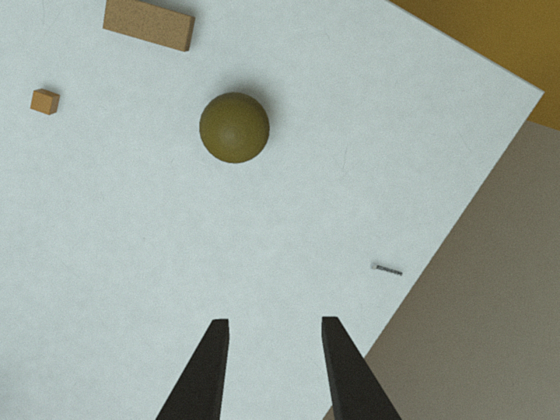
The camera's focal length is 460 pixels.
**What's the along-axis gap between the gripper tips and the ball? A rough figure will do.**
About 28 cm along the axis.

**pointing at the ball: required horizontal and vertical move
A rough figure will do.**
It needs 3 cm to the left and 1 cm up.

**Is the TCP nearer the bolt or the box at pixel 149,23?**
The box is the nearer one.

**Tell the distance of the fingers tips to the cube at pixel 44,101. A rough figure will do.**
That's about 39 cm.

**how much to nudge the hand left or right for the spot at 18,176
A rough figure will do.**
That's 26 cm to the left.

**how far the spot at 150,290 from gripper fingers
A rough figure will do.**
The spot at 150,290 is 42 cm away.

